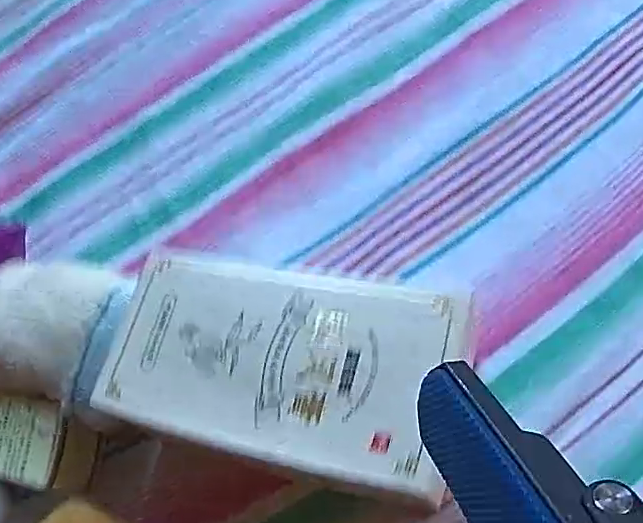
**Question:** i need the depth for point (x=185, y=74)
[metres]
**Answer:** Roughly 0.279 metres.

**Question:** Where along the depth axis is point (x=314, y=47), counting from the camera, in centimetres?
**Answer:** That's 26.7 centimetres.

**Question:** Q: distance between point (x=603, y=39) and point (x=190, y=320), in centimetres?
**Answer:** Approximately 20.5 centimetres.

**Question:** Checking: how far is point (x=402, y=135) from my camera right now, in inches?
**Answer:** 9.4 inches.

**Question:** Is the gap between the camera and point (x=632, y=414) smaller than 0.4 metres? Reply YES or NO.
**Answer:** YES

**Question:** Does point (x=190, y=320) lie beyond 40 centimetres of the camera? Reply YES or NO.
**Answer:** NO

